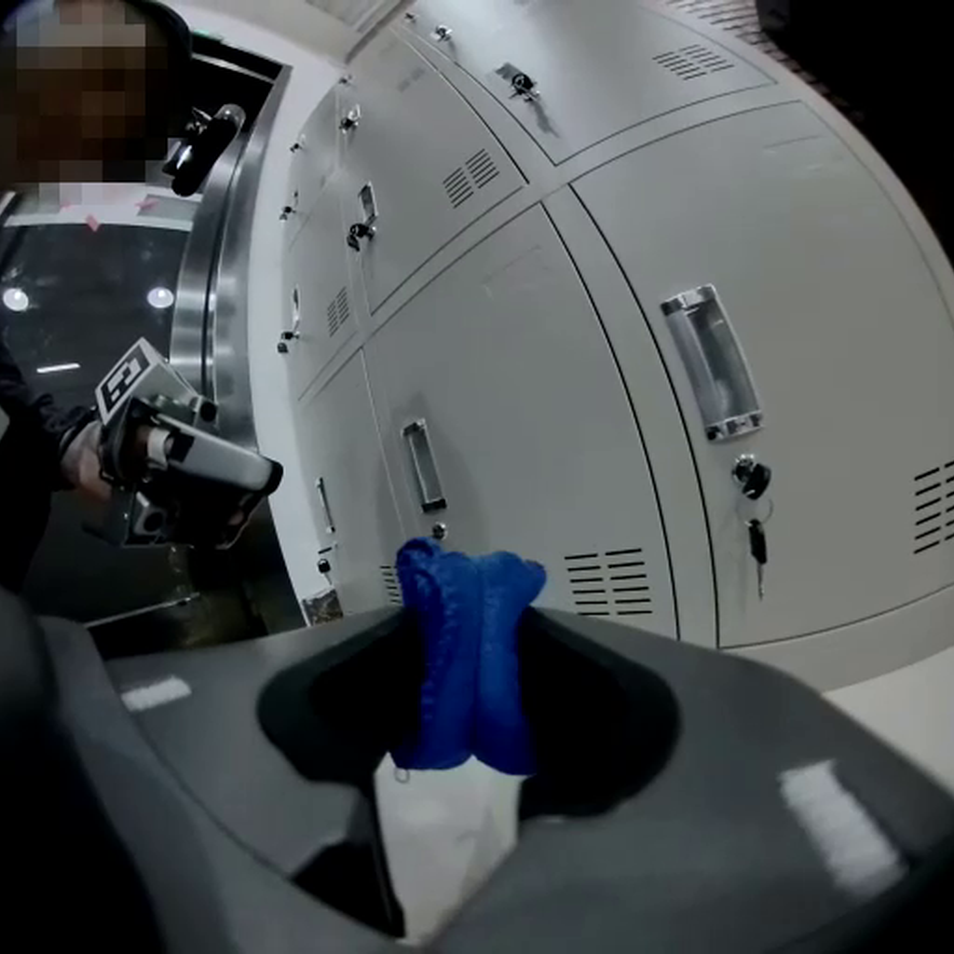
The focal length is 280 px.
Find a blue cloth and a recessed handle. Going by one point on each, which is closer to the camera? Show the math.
Blue cloth: at (468, 604), depth ~ 8.3 cm
Recessed handle: at (414, 433), depth ~ 32.4 cm
Compare the depths: 8.3 < 32.4
Answer: blue cloth
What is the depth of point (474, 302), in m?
0.254
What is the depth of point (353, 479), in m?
0.425
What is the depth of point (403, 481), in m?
0.348
